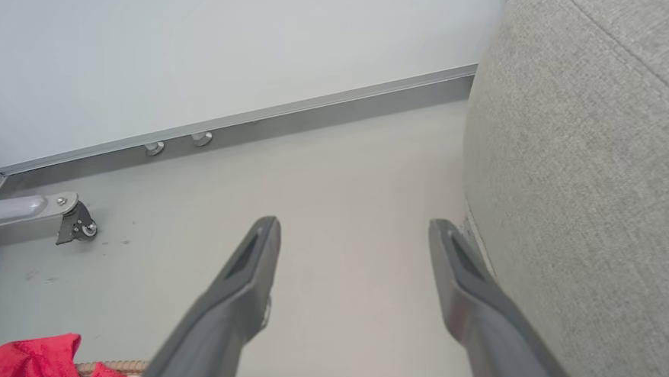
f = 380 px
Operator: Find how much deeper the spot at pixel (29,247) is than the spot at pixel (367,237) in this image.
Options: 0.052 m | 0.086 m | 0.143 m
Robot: 0.143 m
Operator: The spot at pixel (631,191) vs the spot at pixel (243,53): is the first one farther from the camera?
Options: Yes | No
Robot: No
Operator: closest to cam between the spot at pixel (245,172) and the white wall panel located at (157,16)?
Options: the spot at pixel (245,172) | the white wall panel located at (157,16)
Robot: the white wall panel located at (157,16)
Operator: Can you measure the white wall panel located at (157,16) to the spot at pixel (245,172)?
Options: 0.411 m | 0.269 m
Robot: 0.269 m
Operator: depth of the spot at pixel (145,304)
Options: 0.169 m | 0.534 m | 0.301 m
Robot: 0.534 m
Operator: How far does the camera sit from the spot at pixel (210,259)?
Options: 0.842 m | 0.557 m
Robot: 0.557 m
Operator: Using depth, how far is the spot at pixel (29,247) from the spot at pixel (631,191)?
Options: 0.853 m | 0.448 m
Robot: 0.853 m
